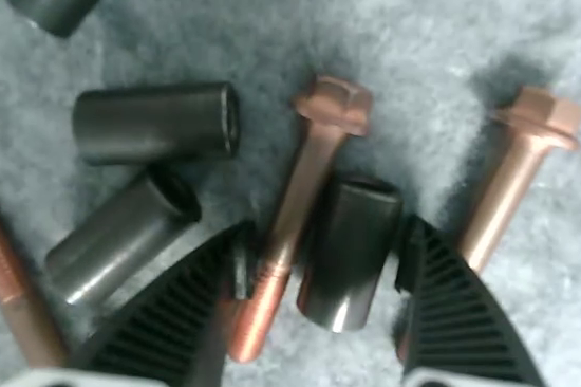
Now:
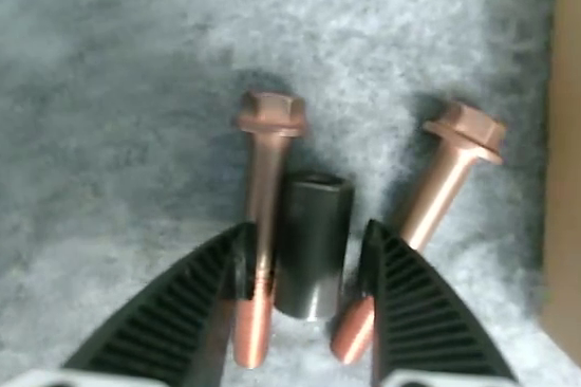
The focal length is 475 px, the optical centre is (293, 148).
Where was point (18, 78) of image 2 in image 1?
[325, 14]
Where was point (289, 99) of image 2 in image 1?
moved
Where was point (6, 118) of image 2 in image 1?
[294, 53]
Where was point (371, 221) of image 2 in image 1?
on the gripper
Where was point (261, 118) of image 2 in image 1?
moved
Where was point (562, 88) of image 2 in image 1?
out of view
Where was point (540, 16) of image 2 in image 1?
out of view
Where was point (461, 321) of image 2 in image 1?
on the gripper
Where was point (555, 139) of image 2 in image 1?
out of view
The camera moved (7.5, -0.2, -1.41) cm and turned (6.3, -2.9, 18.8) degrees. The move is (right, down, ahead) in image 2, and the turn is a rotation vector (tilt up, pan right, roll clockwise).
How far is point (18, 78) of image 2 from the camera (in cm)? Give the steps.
Match in image 1: (325, 14)
Lens distortion: small
Without the rotation = (325, 14) rotated by (-6.3, 2.9, -18.8) degrees = (312, 61)
Disparity in x = 312 − 18 = 294 px
Pixels from centre = 312 − 293 = 19 px
Depth = (focal length × move right − pixels from centre × move ahead) ÷ disparity = (475 × 7.5 − 19 × (-1.41)) ÷ 294 = (3562.5 − (-26.79)) ÷ 294 = 3589.29 ÷ 294 = 12.2 cm
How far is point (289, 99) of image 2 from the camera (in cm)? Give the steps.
Match in image 1: it moved, so can't triangulate
Depth by eye ≈ 10.8 cm
